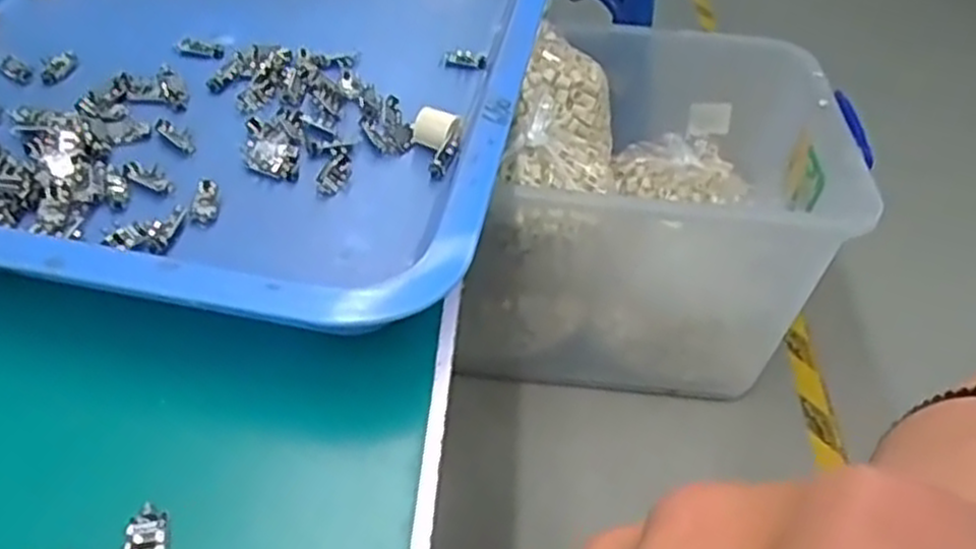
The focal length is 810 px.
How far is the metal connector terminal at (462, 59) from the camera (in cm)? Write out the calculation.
Edge pixels: (443, 56), (486, 62)
True size ≈ 2.5 cm
Apparent size = √((486 - 443)² + (62 - 56)²) = 43 px
Distance from the camera = focal length · true size / apparent size = 810 · 2.5 / 43 = 47.1 cm
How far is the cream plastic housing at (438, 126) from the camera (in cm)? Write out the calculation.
Edge pixels: (417, 114), (459, 128)
True size ≈ 2.2 cm
Apparent size = √((459 - 417)² + (128 - 114)²) = 44 px
Distance from the camera = focal length · true size / apparent size = 810 · 2.2 / 44 = 40.5 cm
